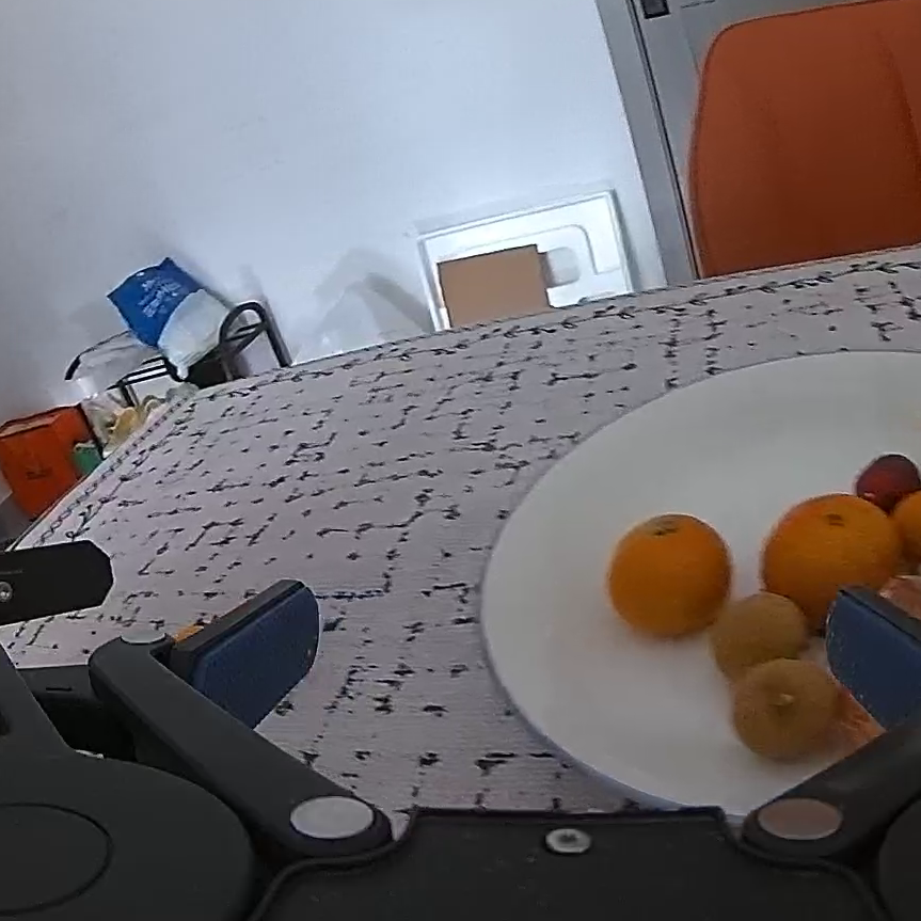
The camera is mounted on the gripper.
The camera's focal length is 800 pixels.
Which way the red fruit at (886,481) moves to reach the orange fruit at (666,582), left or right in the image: left.
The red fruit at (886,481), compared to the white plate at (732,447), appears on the right side in the image.
